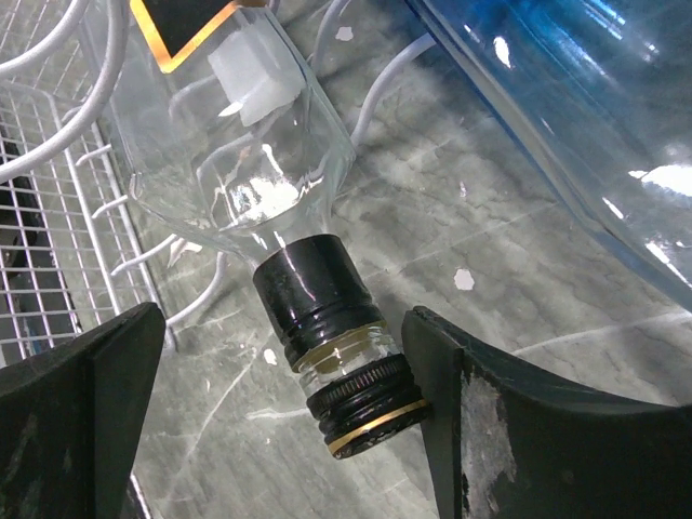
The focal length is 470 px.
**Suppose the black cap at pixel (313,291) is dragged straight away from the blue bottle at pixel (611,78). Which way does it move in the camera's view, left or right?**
left

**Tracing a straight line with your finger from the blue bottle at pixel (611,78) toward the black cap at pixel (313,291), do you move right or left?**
left

